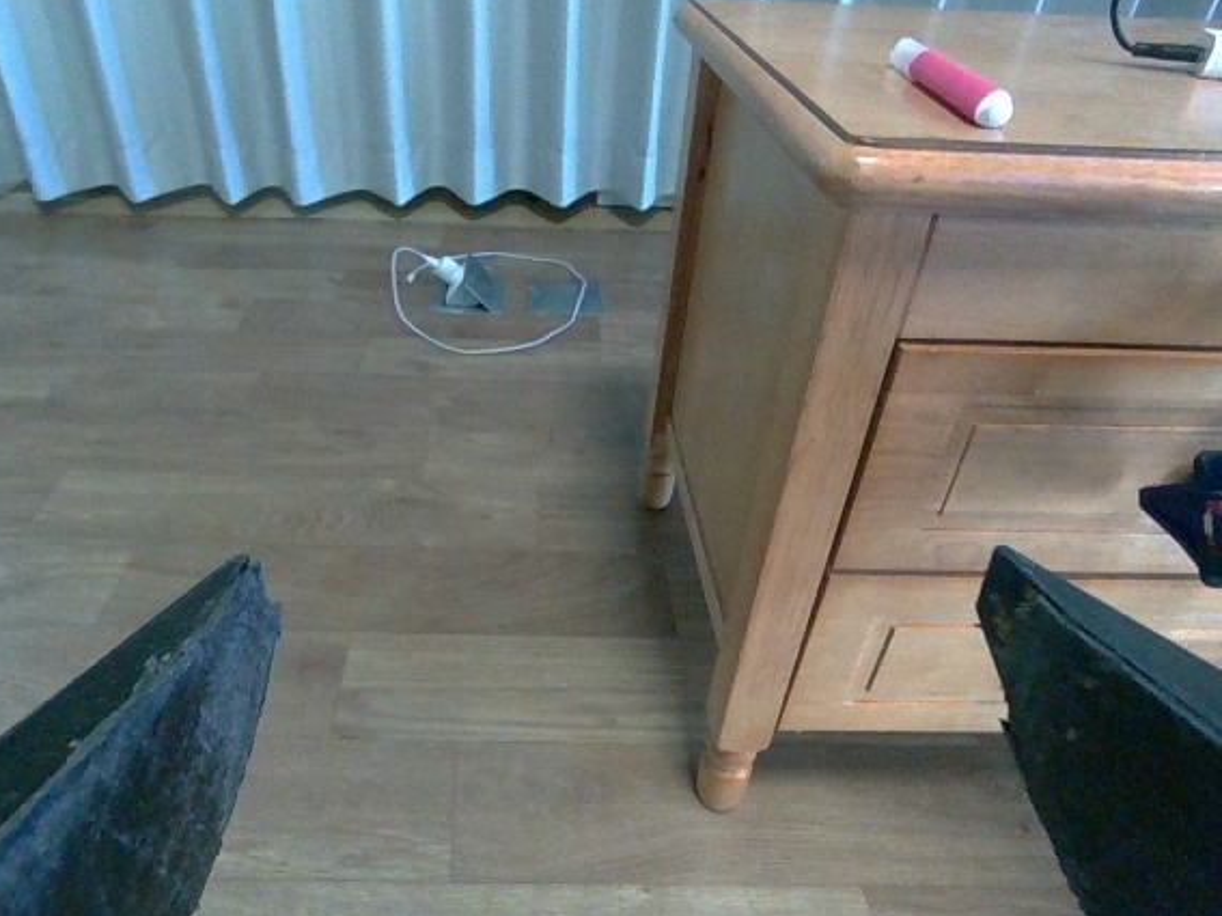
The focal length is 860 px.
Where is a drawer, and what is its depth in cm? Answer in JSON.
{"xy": [1022, 449], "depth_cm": 43.8}
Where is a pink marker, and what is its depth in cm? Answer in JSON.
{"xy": [986, 104], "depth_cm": 35.9}
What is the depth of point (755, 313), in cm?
52.4
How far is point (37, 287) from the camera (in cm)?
129.6
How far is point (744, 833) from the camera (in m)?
0.63
